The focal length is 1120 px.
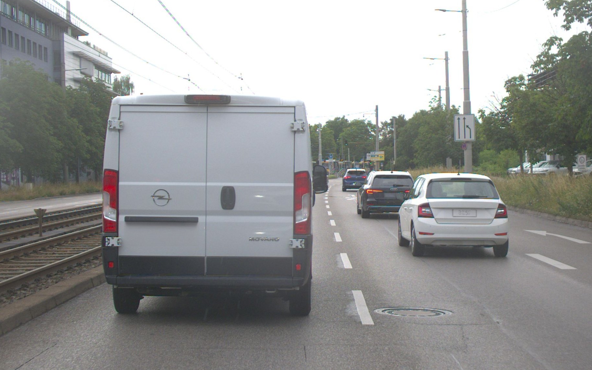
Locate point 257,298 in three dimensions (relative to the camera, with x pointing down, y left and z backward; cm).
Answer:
(100, 34, -983)

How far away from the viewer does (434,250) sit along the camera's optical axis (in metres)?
18.3

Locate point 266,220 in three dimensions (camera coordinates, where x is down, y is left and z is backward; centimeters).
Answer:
(32, 26, -995)

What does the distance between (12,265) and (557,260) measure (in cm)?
905

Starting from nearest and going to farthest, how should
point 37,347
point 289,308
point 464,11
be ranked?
point 37,347 < point 289,308 < point 464,11

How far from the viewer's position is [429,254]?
18.7m

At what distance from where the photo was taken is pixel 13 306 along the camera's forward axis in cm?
1196

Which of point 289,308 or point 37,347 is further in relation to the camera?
point 289,308

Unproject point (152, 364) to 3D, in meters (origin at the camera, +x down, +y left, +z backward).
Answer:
(1.41, 1.14, -8.84)

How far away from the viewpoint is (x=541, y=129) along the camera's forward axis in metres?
37.9

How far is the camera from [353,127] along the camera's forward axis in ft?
32.7

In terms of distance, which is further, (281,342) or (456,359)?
(281,342)

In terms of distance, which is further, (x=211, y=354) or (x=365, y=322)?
(x=365, y=322)

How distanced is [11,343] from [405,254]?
37.1 ft

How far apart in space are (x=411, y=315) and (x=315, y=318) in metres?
1.85

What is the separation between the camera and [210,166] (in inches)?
392

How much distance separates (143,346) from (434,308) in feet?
13.0

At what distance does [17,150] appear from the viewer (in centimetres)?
7651

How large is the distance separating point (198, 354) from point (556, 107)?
31.2 meters

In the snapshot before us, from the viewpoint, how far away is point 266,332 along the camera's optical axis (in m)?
10.4

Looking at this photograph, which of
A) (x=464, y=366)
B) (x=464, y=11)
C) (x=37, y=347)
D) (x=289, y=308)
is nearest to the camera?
(x=464, y=366)

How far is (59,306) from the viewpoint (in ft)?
37.8

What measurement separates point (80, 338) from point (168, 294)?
92 centimetres
